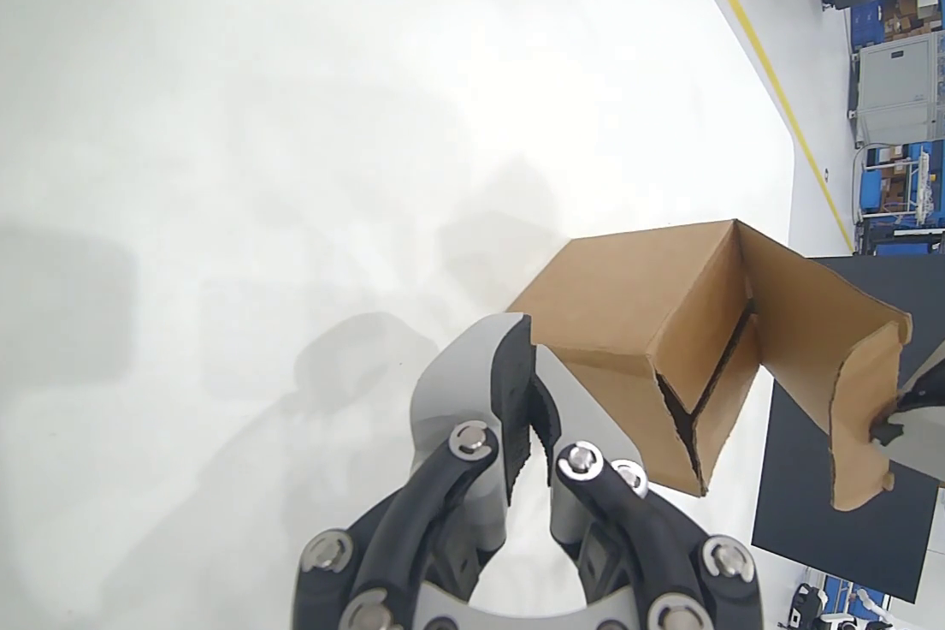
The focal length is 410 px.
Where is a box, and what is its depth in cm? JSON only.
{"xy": [666, 323], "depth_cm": 12.9}
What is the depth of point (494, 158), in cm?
17.1
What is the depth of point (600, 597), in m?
0.08
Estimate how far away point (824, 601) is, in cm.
444.6
